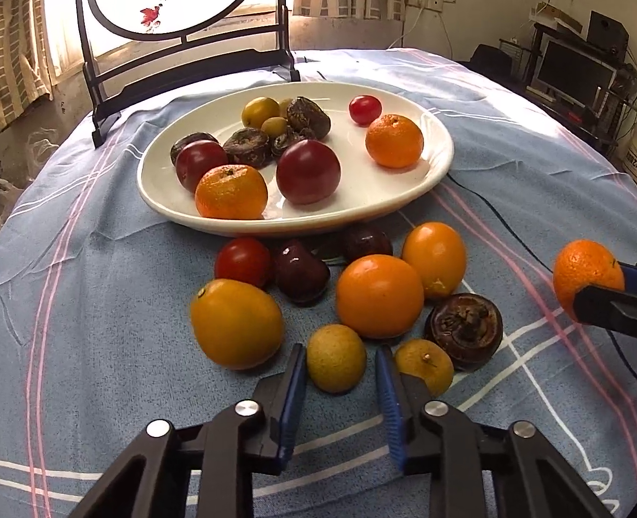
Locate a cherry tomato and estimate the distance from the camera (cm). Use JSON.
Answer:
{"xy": [242, 262], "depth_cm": 14.0}

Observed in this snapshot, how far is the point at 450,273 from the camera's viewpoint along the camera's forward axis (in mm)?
131

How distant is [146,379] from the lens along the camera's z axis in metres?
0.120

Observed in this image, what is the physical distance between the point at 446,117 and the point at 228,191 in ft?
1.011

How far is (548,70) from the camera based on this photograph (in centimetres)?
94.3

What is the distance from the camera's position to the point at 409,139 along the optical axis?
19.7 cm

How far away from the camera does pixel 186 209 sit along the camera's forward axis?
188mm

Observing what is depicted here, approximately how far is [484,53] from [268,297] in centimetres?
146.6

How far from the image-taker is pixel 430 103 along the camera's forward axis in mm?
354

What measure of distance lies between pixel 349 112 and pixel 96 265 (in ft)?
0.854

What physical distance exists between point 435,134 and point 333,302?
17.2 cm

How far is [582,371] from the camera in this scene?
10.4 centimetres

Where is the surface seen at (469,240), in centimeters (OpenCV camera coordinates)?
(9.8, -1.3, 17.5)

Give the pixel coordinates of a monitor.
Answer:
[573, 74]

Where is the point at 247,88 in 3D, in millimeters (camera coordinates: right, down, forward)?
(-124, -291, 434)

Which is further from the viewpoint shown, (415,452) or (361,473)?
(361,473)

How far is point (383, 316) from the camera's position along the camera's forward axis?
0.117 metres

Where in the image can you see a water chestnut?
(464, 329)

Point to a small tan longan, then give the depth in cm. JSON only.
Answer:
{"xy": [335, 358], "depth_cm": 10.8}

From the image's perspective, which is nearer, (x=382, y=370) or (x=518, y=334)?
(x=382, y=370)

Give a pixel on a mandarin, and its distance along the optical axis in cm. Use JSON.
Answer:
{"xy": [586, 272], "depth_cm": 9.1}

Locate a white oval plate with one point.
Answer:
(199,215)

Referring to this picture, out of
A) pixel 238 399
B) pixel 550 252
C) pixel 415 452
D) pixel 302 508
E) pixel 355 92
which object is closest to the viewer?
pixel 415 452
